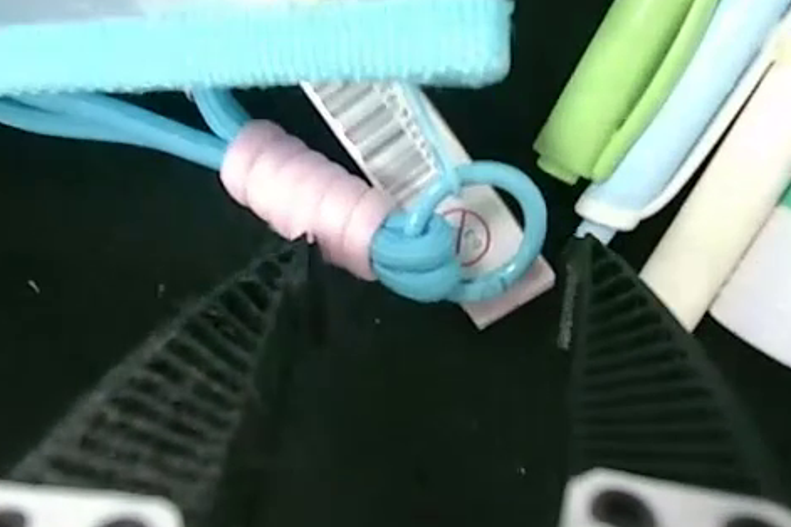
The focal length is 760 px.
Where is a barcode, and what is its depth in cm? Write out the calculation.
Pixel: (371, 118)
Endpoints: (350, 150), (408, 108)
Apparent span = √((408 − 350)² + (150 − 108)²) = 72 px
Physical span ≈ 1.2 cm
Distance = focal length × physical span ÷ apparent span = 760 × 1.2 ÷ 72 = 12.7 cm
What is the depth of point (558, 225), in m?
0.138
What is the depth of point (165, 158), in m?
0.149
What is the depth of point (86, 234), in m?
0.154
